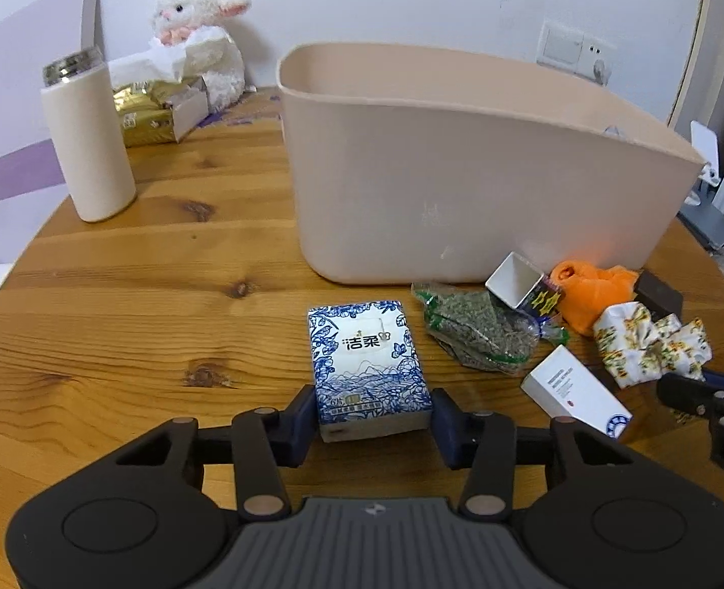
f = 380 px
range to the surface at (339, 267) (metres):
0.216
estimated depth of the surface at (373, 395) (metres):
0.144
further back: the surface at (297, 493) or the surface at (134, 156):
surface at (134, 156)
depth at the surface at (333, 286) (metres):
0.236
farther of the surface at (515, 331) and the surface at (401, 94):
surface at (401, 94)
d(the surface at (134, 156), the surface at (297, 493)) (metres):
0.431
